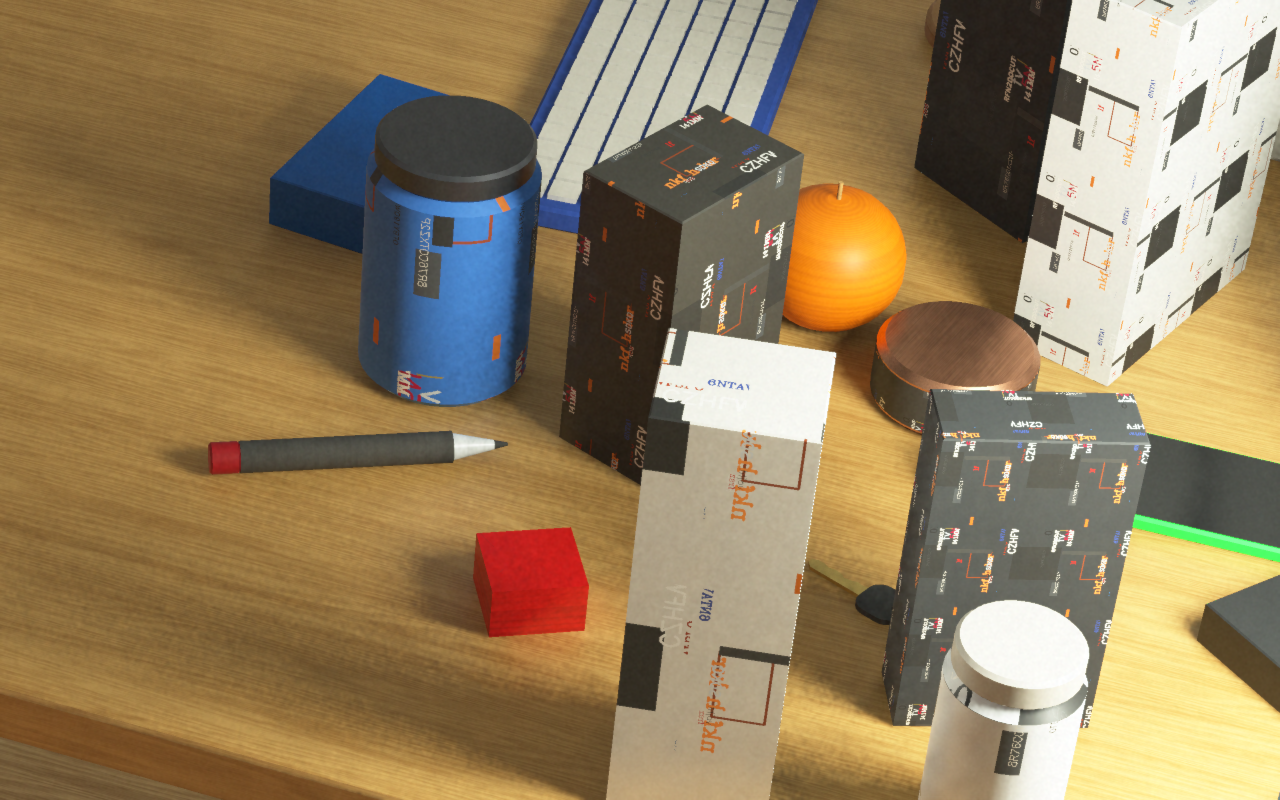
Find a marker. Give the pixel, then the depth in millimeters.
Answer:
(344, 451), 1639 millimeters

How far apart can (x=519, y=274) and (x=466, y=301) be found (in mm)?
31

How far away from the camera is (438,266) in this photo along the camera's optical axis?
164.0 centimetres

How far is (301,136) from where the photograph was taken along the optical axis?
1.89 m

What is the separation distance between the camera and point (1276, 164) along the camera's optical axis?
1.96 meters

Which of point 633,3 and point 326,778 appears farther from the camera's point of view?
point 633,3

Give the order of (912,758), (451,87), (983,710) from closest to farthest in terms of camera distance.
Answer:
(983,710) → (912,758) → (451,87)

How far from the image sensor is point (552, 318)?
1770mm

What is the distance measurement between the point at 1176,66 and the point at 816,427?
1.312 ft

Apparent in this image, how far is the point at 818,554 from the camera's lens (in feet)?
5.34

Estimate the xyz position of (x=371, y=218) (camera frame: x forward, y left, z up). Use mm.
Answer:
(1653, 133, 90)

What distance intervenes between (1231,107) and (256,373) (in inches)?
20.58

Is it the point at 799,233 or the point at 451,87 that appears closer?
the point at 799,233

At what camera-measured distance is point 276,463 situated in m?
1.63

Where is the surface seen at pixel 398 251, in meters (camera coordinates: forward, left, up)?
(1.644, 0.119, 0.073)

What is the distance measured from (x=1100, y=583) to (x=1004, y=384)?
0.23 meters

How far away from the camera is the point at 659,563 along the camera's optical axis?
138.7 centimetres

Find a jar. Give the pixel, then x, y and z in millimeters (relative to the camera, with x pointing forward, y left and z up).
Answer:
[449,250], at (1634, 93, 73)

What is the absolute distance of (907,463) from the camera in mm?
1693
